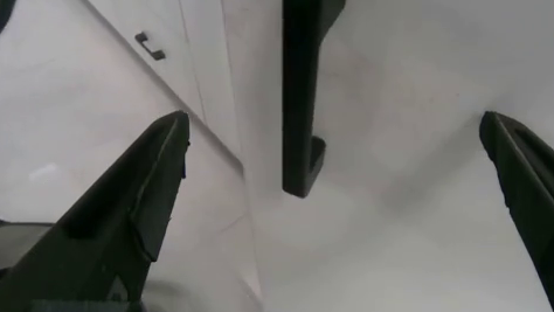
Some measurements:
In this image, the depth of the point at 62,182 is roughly 0.90 metres.
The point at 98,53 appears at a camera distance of 1.16 metres.
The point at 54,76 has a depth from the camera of 1.10 metres.
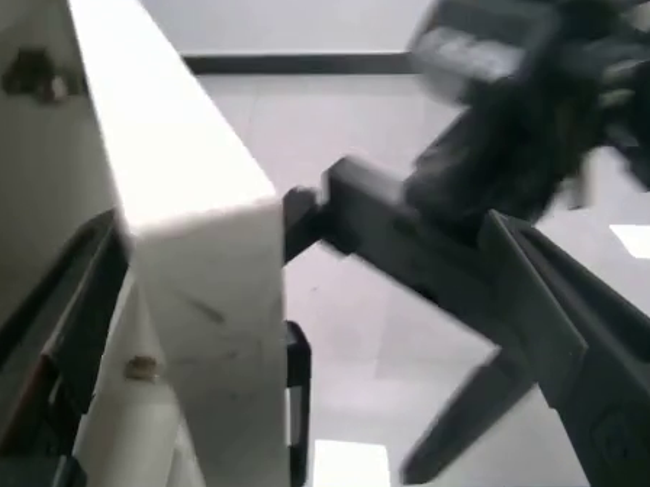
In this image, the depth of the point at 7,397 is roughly 0.06 metres.
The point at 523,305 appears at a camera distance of 0.11 metres.
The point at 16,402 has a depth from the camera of 0.06 metres.
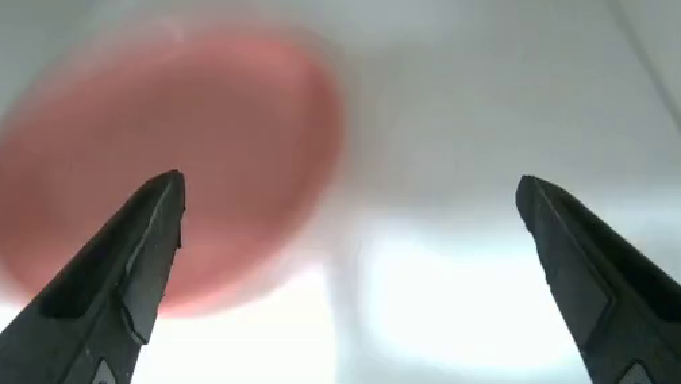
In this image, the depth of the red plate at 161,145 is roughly 0.24 metres.
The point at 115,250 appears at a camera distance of 0.09 metres.
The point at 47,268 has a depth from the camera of 0.21 metres.
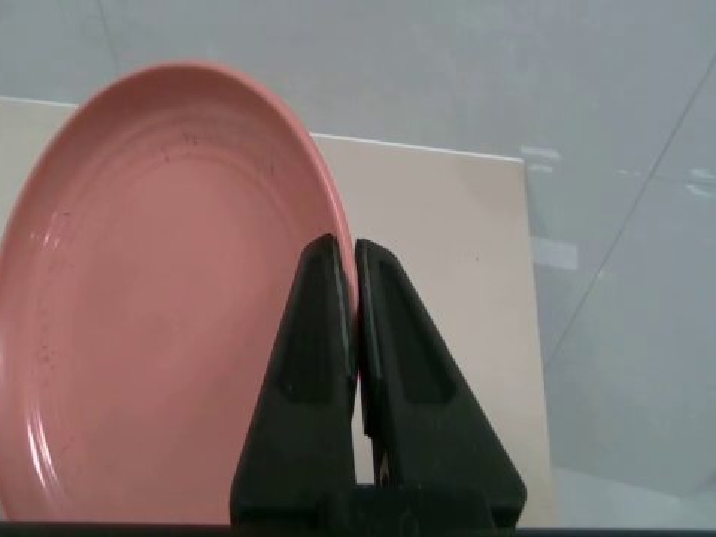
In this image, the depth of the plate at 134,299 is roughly 0.18 metres.
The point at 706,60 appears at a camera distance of 0.58 metres.
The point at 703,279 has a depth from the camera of 0.78 metres.
